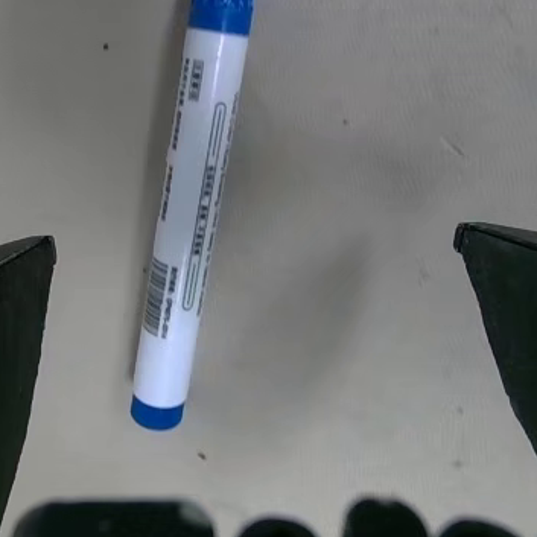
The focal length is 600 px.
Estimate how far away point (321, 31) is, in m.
0.122
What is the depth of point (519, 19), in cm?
11.0
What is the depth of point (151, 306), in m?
0.145
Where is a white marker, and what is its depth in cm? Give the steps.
Location: (197, 142)
Edge pixels: (169, 143), (229, 153)
Size in pixels = sqrt((229 - 169)^2 + (153 - 143)^2) = 61 px
Actual size: about 1.3 cm
Distance from the camera = focal length * actual size / size in pixels = 600 * 1.3 / 61 = 12.8 cm
